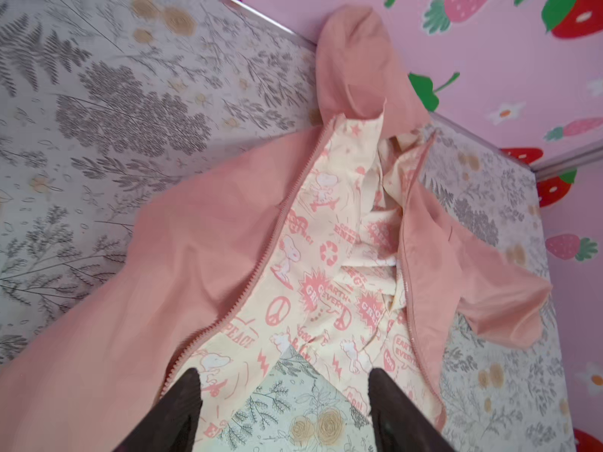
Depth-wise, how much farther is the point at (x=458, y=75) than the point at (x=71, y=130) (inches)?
10.3

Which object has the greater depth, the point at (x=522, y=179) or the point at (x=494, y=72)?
point at (x=522, y=179)

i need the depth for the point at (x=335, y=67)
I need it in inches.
14.8

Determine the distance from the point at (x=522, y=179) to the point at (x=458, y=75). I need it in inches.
13.4

